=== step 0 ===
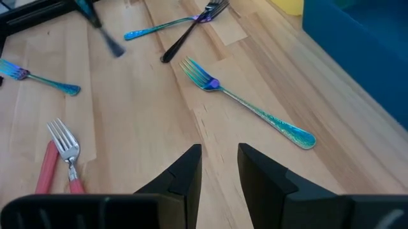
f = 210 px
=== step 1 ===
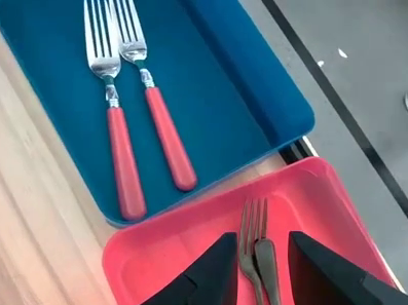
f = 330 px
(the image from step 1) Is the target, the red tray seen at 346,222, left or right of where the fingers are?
Right.
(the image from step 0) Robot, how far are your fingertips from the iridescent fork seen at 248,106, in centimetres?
16.8 cm.
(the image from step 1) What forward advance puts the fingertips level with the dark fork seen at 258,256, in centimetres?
15.2 cm.
